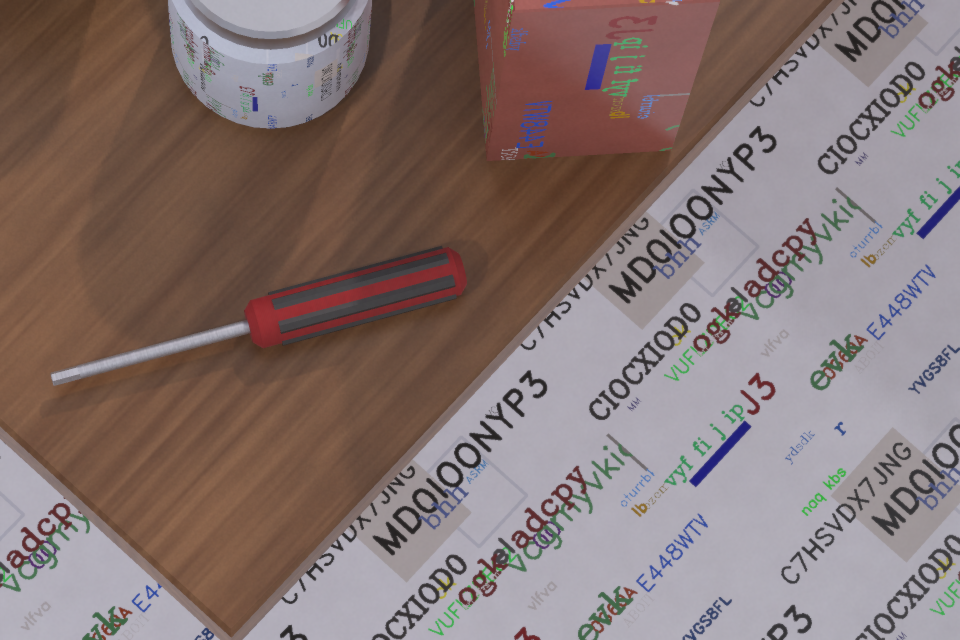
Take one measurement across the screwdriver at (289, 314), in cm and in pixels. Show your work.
Real size ≈ 15.1 cm
Edge pixels: (52, 379), (463, 268)
Size in pixels = √((463 - 52)² + (379 - 268)²) = 426 px
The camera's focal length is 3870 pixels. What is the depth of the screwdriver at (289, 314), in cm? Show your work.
Distance from the camera = focal length · real size / size in pixels = 3870 · 15.1 / 426 = 137.2 cm
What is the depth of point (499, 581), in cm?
222.7
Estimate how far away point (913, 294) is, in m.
2.285
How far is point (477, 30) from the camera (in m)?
1.422
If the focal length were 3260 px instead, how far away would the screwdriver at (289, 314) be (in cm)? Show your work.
Distance from the camera = focal length · real size / size in pixels = 3260 · 15.1 / 426 = 115.6 cm
